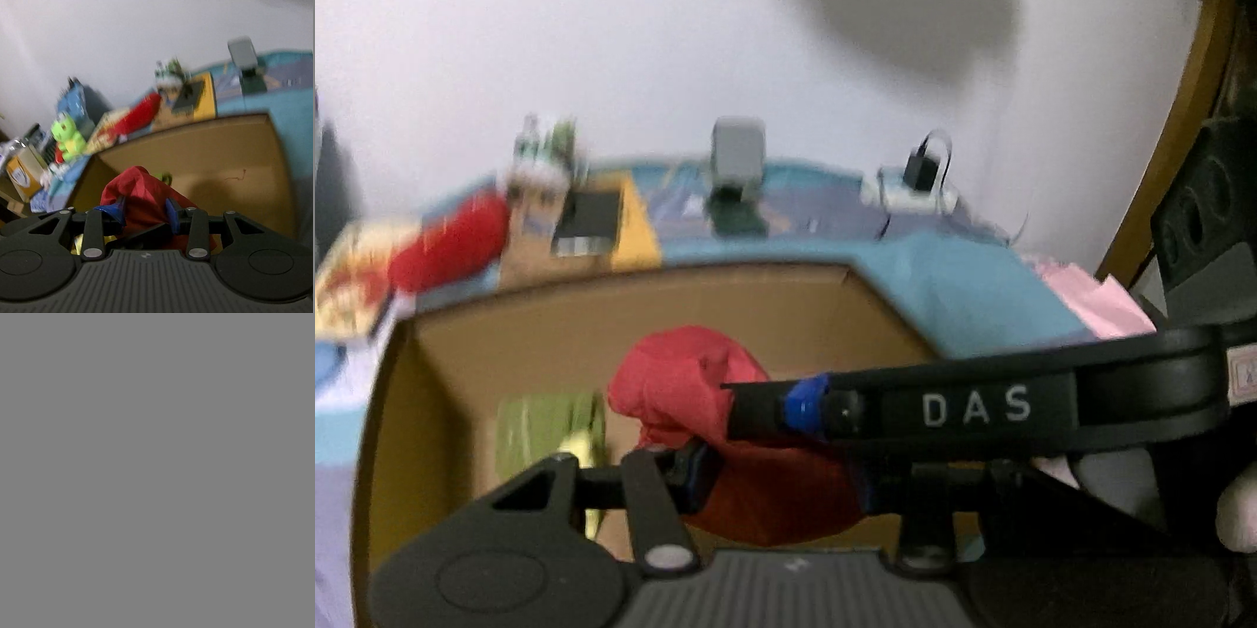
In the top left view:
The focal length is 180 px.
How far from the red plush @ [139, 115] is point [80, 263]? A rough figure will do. 50 cm
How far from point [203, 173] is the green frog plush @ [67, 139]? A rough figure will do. 54 cm
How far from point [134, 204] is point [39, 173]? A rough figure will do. 72 cm
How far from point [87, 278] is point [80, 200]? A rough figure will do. 29 cm
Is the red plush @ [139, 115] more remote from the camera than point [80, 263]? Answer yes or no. yes
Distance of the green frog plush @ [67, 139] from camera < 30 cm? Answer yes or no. no
